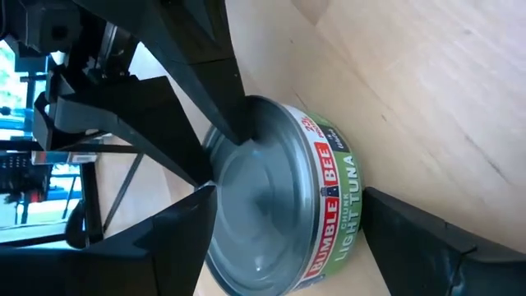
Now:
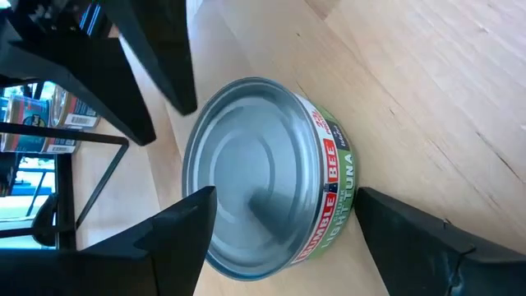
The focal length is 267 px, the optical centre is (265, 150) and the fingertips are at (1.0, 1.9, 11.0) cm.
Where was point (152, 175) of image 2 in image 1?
[169, 182]
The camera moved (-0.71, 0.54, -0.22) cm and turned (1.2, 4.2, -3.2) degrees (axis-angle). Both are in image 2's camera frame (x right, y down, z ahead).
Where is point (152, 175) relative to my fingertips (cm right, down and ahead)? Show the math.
Match in image 1: (169, 182)
Lens distortion: small
Corrected for the turn = (169, 182) rotated by (-1.2, -4.2, 3.2) degrees = (144, 183)
Parallax in x = 144 − 152 = -8 px, too small to triangulate
Estimated depth ≈ 21.9 cm
Right of the camera = (x − centre x) × depth / focal length = (152 − 265) × 21.9 / 267 = -9.3 cm
Down from the camera = (y − centre y) × depth / focal length = (175 − 150) × 21.9 / 267 = 2.1 cm
Offset = (right, down, depth) − fingertips = (-9.3, 2.1, 21.9) − (1.0, 1.9, 11.0) = (-10.3, 0.2, 10.9) cm
Between the fingers? no
